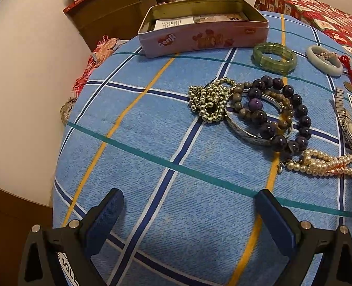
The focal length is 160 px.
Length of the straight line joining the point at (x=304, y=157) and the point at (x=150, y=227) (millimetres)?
138

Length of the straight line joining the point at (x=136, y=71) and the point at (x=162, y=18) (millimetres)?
185

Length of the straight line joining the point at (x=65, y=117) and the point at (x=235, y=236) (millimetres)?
1135

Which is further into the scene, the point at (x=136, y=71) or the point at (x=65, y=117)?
point at (x=65, y=117)

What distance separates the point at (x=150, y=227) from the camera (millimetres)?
108

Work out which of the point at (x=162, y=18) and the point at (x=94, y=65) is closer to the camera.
point at (x=162, y=18)

